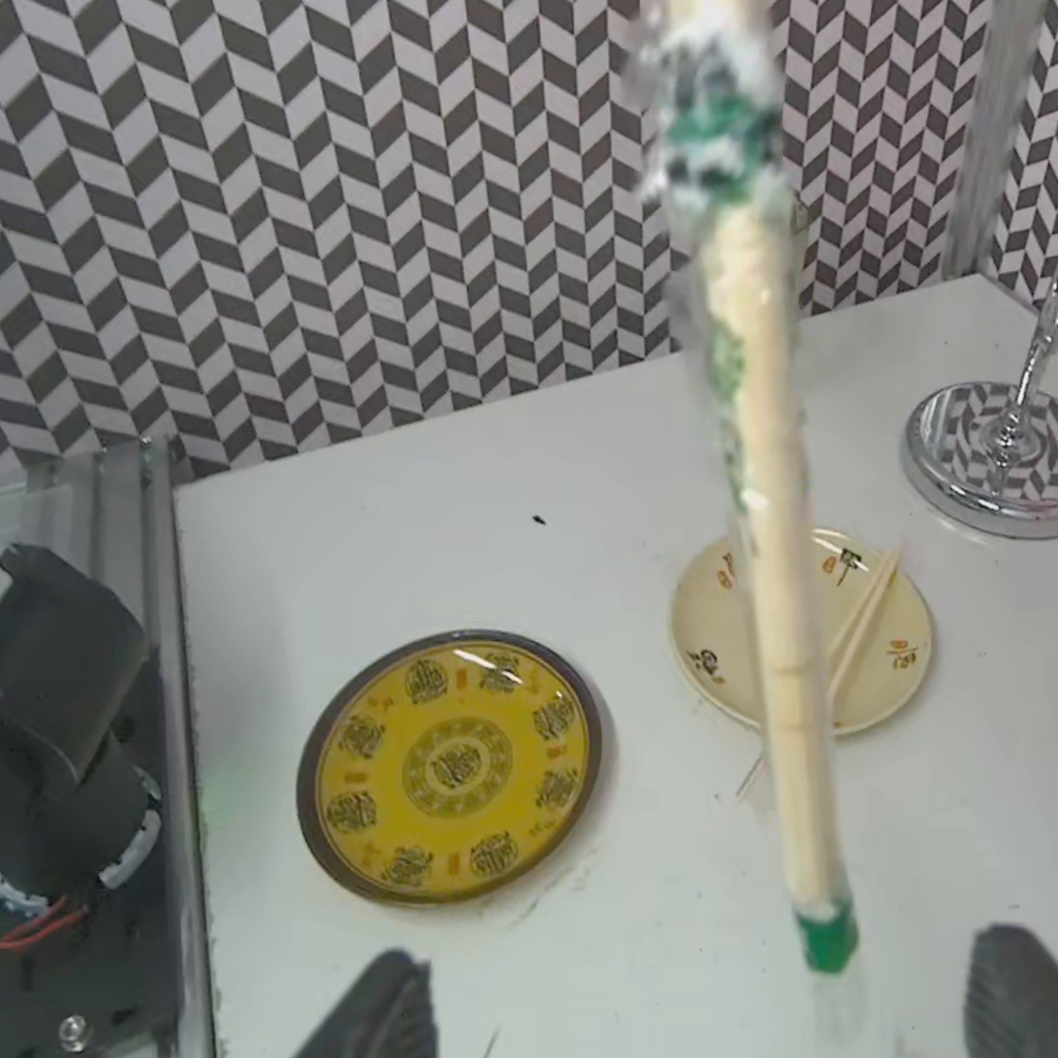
check: width of the yellow plate < 100 millimeters?
(1) Yes
(2) No
2

Distance, the yellow plate at column 449, row 764 to the chopsticks at column 864, row 625?
(1) 253 millimeters
(2) 684 millimeters
(3) 416 millimeters
1

Depth to the yellow plate, please.
(1) 147 millimeters
(2) 328 millimeters
(3) 220 millimeters
(4) 489 millimeters
4

What's the distance to the chopsticks from the camera position?
(1) 556 millimeters
(2) 1038 millimeters
(3) 3611 millimeters
(4) 1936 millimeters
1

